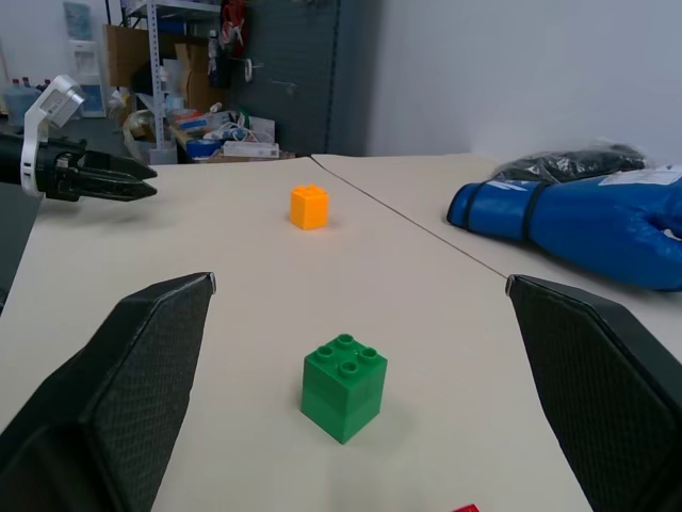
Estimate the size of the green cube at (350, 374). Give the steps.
Actual size ~ 5.0 cm
Edge pixels: (313, 421), (371, 348)
Size in the image = sqrt((371 - 313)**2 + (421 - 348)**2) = 93 px
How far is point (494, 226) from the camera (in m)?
0.478
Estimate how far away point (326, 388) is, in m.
0.209
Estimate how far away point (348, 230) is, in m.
0.472
